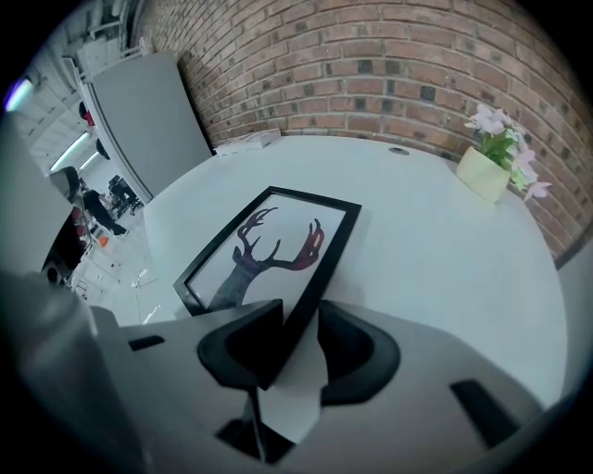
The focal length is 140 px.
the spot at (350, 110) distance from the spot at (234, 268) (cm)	54.2
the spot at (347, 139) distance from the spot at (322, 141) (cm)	8.5
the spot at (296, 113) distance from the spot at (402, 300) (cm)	64.5
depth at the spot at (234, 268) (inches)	5.9
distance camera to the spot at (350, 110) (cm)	35.4
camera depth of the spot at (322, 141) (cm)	41.5
